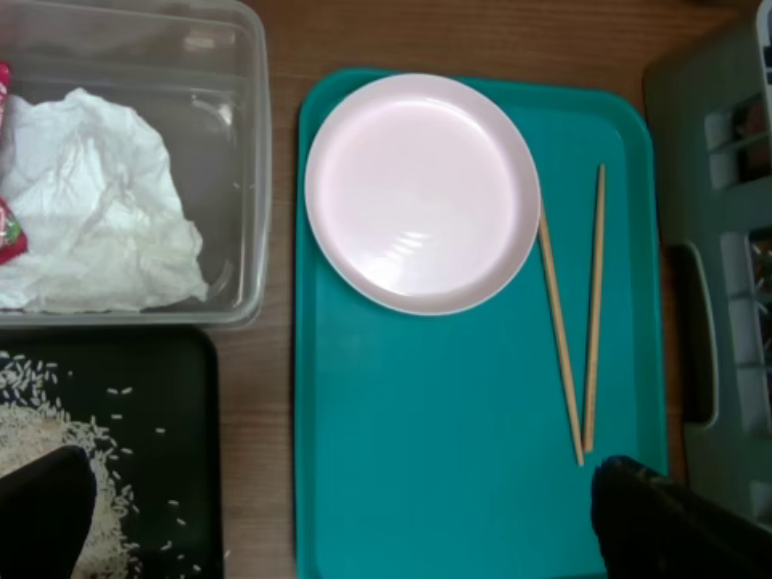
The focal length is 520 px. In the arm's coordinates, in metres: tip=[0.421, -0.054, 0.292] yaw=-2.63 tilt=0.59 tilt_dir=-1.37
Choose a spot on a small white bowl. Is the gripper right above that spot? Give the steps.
Small white bowl: at (420, 171)
Spot straight below the gripper: (262, 376)
Offset right in the image ≈ 0.120 m
Offset up in the image ≈ 0.161 m
Image right, in the arm's axes = (cos(yaw), sin(yaw)) = (cos(-2.63), sin(-2.63)) = (-0.872, -0.490)
Image up, in the arm's axes = (-sin(yaw), cos(yaw)) = (0.490, -0.872)
Move = offset right × image right + offset up × image up = 0.120 × (-0.872, -0.490) + 0.161 × (0.490, -0.872) = (-0.026, -0.199) m
New position = tip + move = (0.421, -0.054) + (-0.026, -0.199) = (0.395, -0.253) m
Distance to move = √((-0.026)² + (-0.199)²) = 0.201 m
Lined up (within 0.02 m)? 0.201 ≥ 0.02, so no
